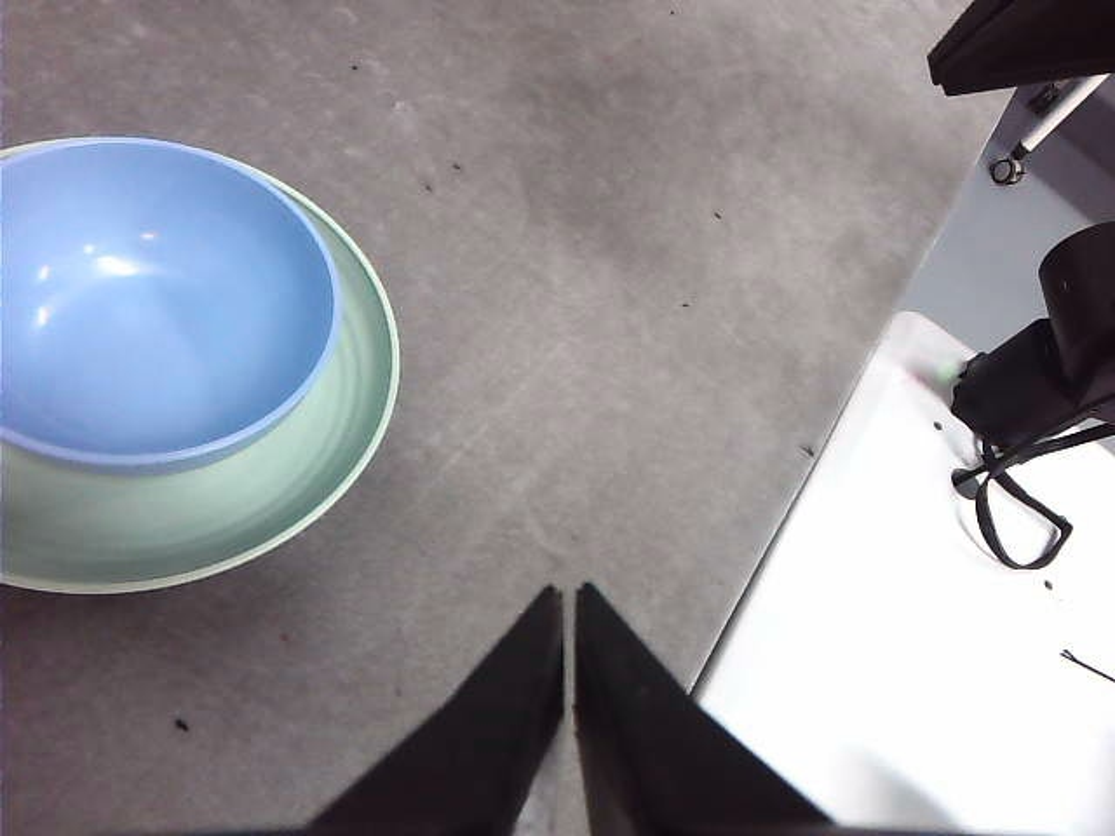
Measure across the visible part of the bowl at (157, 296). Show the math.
True size ≈ 11.8 cm
Edges: (169, 143), (169, 469)
Size in the image = 469 - 143 = 326 px
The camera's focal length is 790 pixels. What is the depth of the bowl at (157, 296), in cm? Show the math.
Distance from the camera = focal length * true size / size in the image = 790 * 11.8 / 326 = 28.6 cm
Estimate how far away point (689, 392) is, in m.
0.42
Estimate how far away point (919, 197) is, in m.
0.58
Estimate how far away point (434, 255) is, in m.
0.40
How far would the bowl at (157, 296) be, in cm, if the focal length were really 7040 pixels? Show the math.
Distance from the camera = focal length * true size / size in the image = 7040 * 11.8 / 326 = 254.8 cm
